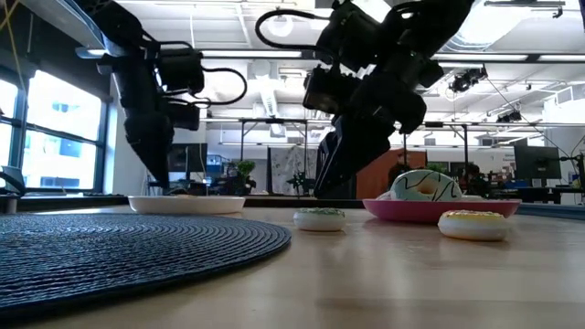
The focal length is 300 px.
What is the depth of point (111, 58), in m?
0.455
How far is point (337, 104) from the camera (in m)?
0.349
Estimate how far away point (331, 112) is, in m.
0.371
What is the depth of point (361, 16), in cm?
36.9
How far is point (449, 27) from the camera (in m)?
0.348
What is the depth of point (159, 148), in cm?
45.5
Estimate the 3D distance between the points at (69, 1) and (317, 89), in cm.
41.4
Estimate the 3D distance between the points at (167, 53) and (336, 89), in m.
0.326
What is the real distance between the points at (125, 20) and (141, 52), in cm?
7.5
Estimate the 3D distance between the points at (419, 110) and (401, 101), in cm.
1.7
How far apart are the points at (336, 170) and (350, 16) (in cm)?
18.7
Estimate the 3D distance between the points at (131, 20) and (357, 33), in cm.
34.3
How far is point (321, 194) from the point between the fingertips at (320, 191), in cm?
1.7
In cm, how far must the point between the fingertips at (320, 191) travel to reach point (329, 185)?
2.2
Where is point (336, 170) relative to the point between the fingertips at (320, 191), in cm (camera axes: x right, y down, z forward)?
1.5, -2.3, -1.9
